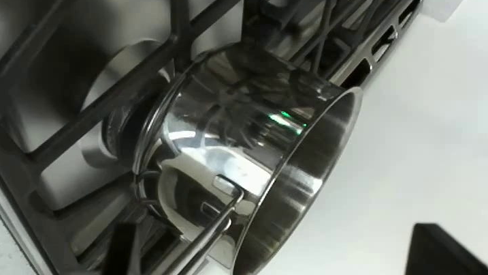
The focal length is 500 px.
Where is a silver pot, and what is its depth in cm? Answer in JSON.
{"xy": [244, 136], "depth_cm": 33.1}
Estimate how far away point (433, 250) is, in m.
0.143
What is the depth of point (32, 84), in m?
0.342
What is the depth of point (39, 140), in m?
0.377
